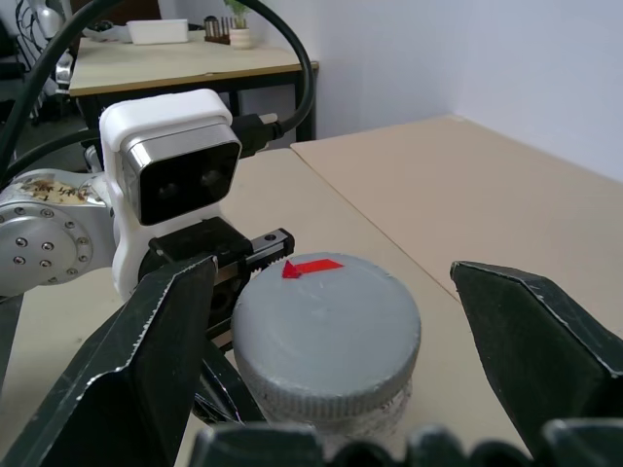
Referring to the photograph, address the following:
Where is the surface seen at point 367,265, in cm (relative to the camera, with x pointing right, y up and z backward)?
(1.7, -0.9, -10.9)

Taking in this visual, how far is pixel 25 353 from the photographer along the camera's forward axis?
0.318m

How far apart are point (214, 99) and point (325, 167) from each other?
19.22 inches

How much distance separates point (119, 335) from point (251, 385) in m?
0.038

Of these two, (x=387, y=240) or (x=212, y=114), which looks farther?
(x=387, y=240)

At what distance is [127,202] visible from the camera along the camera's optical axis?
14.7cm

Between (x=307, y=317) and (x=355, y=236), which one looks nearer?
(x=307, y=317)

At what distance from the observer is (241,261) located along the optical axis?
17.2cm

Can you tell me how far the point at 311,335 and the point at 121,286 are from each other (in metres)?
0.118

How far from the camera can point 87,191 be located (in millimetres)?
208

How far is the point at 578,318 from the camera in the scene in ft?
0.211

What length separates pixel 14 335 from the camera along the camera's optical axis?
341mm

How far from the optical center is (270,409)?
8.7cm

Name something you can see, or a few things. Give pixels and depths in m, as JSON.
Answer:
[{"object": "lid", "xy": [326, 336], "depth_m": 0.088}]

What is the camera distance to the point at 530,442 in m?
0.071

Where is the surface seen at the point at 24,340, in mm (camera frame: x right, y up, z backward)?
(-248, -92, -329)

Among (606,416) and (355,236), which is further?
(355,236)
